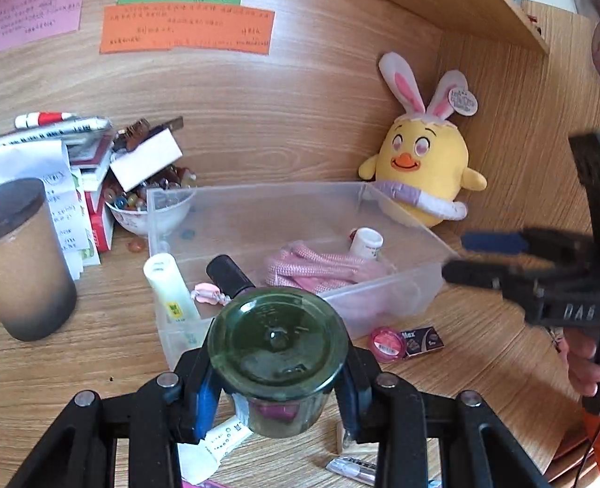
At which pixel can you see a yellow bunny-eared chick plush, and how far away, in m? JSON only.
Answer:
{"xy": [421, 170], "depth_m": 0.369}

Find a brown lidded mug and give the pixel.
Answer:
[13, 259]

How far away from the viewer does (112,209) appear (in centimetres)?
24.6

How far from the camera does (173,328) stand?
0.126m

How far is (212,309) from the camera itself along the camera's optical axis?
0.234m

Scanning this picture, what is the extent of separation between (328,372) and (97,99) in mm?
359

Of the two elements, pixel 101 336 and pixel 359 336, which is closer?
pixel 101 336

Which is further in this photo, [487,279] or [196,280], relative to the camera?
[196,280]

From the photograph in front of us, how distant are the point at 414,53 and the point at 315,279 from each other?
42.9cm

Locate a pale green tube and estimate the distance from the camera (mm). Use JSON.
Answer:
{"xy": [168, 286], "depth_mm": 117}

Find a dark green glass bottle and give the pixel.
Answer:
(277, 355)

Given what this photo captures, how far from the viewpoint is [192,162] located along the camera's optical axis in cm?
34.9

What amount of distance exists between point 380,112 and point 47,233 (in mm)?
481

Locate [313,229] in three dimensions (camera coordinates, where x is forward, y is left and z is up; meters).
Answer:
(0.352, -0.017, 0.018)

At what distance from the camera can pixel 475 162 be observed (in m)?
0.402

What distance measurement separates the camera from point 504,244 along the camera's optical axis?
19.1cm

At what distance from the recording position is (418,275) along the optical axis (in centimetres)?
21.4

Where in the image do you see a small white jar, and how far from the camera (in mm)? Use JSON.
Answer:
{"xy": [365, 241], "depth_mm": 278}

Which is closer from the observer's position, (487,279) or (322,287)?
(487,279)

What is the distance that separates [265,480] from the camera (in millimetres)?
130

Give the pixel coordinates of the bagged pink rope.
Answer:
(325,269)

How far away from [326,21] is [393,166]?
23.3cm

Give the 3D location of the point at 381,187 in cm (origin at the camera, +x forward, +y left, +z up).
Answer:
(39.3, -11.6, 8.0)
